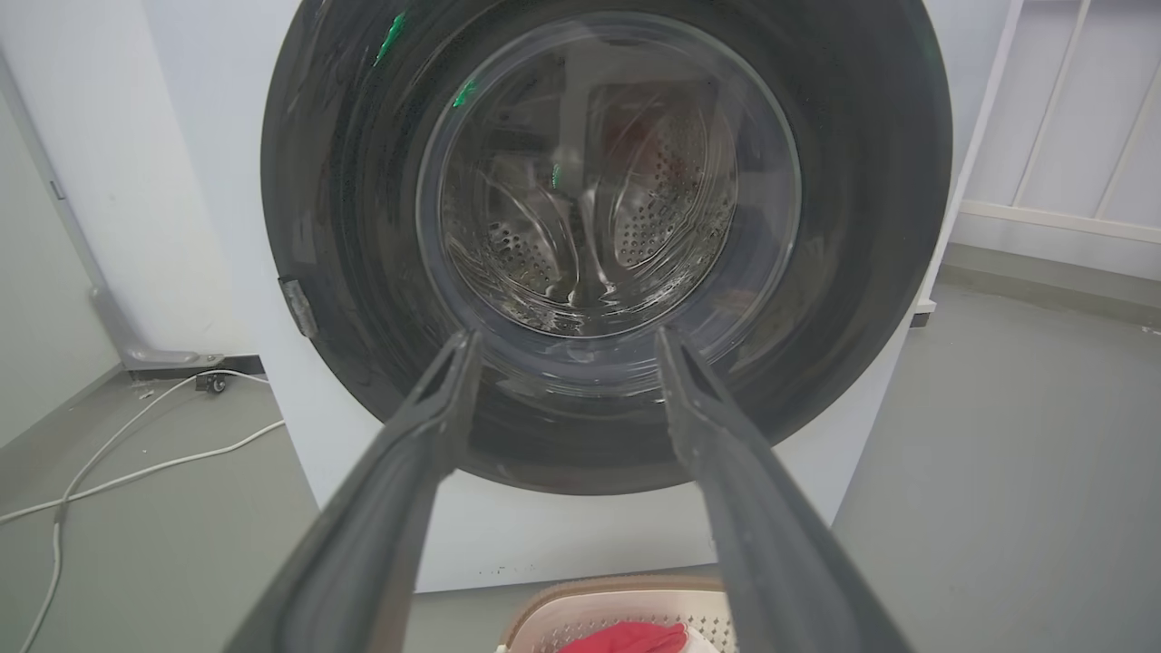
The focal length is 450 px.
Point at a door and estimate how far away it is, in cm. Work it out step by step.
Location: (364, 227)
Edge pixels: (271, 247), (932, 247)
Apparent size = 932 − 271 = 661 px
True size ≈ 48.7 cm
Depth = focal length × true size ÷ apparent size = 450 × 48.7 ÷ 661 = 33.2 cm
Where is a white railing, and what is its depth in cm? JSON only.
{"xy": [1048, 218], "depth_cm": 129.4}
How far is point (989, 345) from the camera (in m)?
1.062
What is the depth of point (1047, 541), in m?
0.604
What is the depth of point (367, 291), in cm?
33.9
